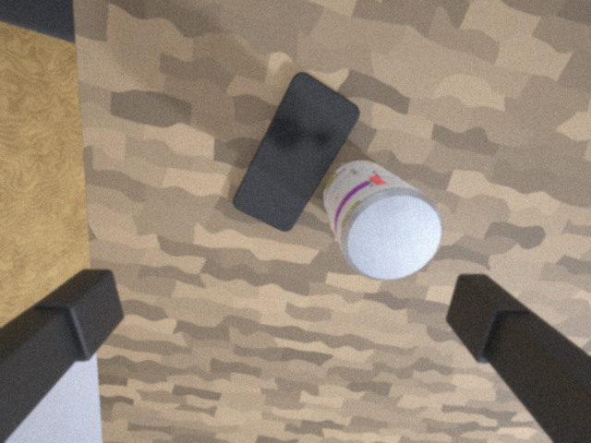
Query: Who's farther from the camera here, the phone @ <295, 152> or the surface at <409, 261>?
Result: The phone @ <295, 152>.
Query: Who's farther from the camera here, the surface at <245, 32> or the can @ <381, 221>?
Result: The surface at <245, 32>.
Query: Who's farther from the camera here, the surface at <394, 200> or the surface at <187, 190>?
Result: The surface at <187, 190>.
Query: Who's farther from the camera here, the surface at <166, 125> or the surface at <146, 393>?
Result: The surface at <146, 393>.
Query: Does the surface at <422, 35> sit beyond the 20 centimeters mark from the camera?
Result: Yes.
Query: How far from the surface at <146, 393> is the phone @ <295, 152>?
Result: Approx. 42.2 centimeters.
